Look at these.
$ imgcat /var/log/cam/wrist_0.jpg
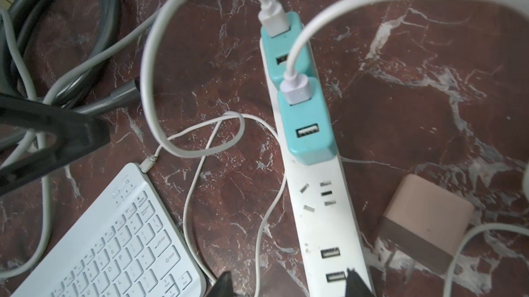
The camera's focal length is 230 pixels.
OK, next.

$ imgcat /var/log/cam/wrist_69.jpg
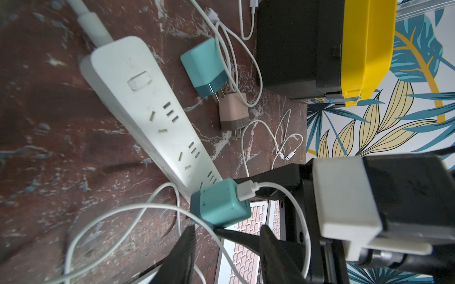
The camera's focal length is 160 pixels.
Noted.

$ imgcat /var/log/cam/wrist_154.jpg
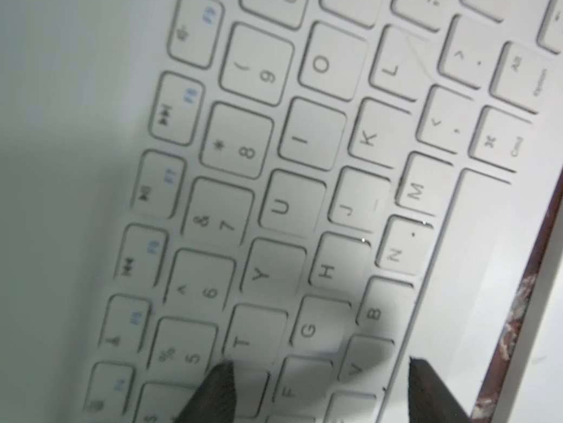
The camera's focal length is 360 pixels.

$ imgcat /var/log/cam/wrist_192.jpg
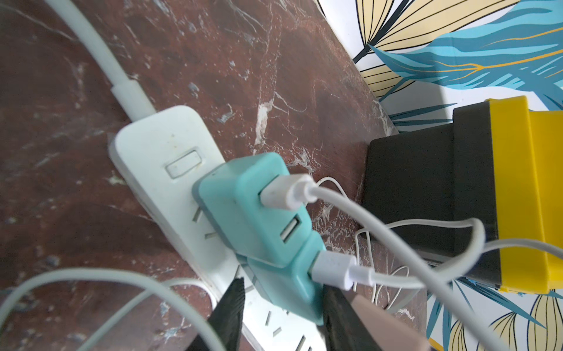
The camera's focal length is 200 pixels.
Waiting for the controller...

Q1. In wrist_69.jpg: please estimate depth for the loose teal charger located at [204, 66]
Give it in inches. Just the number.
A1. 6.3

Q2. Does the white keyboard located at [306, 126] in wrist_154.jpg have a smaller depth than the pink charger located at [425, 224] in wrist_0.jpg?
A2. Yes.

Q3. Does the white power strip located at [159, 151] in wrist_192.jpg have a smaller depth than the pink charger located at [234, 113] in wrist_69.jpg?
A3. Yes.

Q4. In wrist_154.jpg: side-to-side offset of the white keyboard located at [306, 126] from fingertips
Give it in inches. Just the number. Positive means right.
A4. -0.1

